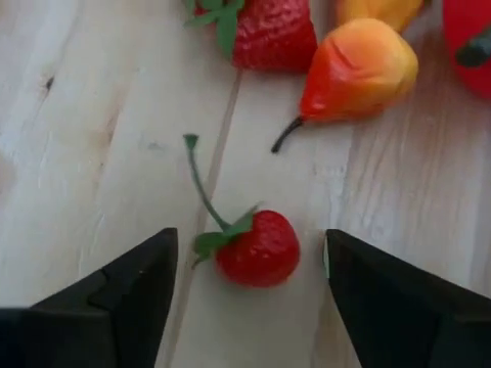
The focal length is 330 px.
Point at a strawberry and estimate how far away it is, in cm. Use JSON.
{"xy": [255, 245], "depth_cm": 9.7}
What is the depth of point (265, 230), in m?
0.098
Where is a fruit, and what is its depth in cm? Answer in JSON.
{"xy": [364, 66], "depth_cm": 9.4}
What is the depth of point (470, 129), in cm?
11.2
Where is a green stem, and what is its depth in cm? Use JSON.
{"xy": [191, 138], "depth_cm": 12.3}
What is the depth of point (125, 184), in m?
0.123
